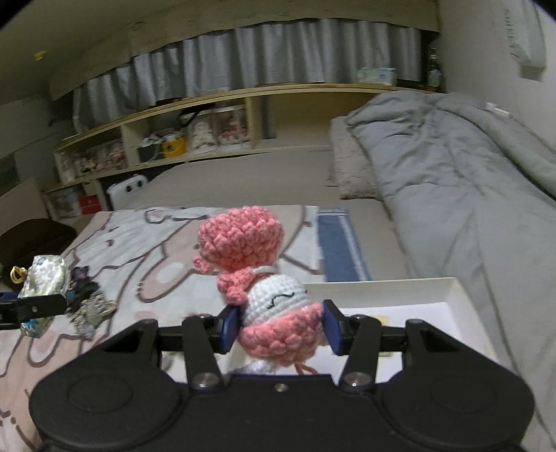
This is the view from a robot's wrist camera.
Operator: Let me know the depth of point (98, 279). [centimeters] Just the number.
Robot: 46.2
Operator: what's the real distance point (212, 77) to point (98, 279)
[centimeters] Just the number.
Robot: 123.9
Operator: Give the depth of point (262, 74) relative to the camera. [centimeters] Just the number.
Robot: 118.0
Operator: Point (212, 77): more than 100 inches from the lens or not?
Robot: nope
